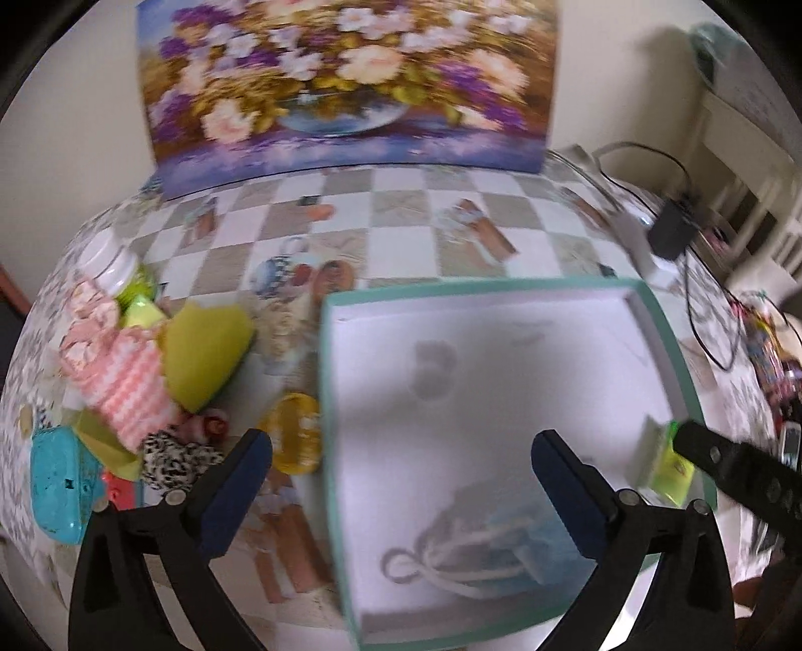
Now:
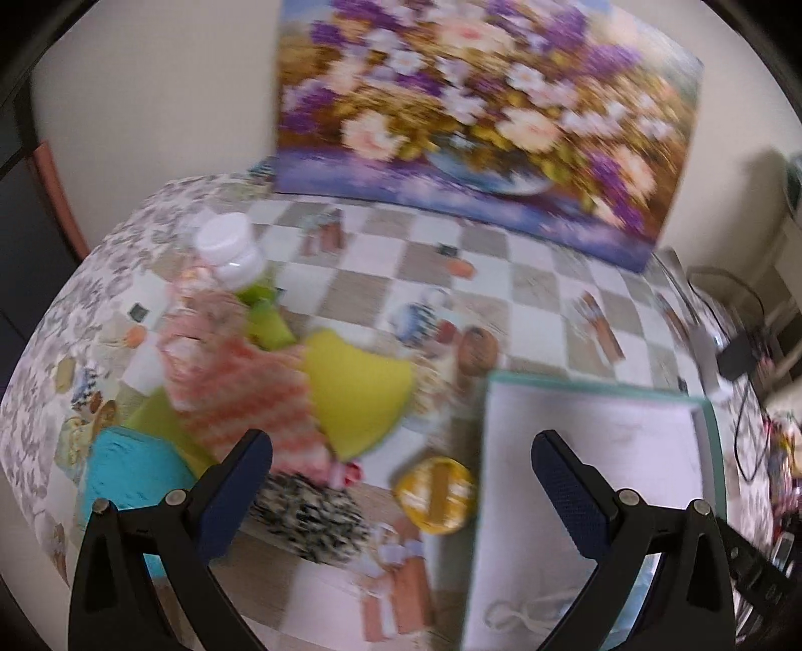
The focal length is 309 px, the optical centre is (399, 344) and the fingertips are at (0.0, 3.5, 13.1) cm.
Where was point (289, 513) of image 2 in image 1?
[158, 469]
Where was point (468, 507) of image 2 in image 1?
[319, 441]
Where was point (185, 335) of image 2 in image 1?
[78, 340]
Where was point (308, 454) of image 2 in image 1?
[164, 412]
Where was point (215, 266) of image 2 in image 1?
[95, 278]
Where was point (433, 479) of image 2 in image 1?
[282, 417]
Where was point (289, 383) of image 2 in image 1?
[146, 354]
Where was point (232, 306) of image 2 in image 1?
[108, 304]
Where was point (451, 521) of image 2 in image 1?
[306, 458]
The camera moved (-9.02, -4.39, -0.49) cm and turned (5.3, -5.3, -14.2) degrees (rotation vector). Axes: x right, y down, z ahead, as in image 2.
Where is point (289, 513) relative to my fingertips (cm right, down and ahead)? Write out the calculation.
Same point in image 1: (158, 469)
Lens distortion: too large to triangulate
Depth by eye ≈ 14.9 cm
Right of the camera ≈ -6.3 cm
Down from the camera ≈ 9.7 cm
Offset = (right, down, depth) − fingertips = (-6.3, 9.7, 14.9) − (0.0, 3.5, 13.1) = (-6.3, 6.2, 1.8) cm
Between the fingers? no
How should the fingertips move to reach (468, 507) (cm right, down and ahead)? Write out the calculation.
Same point in image 1: (319, 441)
Lens distortion: too large to triangulate
Depth by eye ≈ 17.7 cm
Right of the camera ≈ 4.5 cm
Down from the camera ≈ 10.6 cm
Offset = (right, down, depth) − fingertips = (4.5, 10.6, 17.7) − (0.0, 3.5, 13.1) = (4.5, 7.1, 4.6) cm
Between the fingers? no
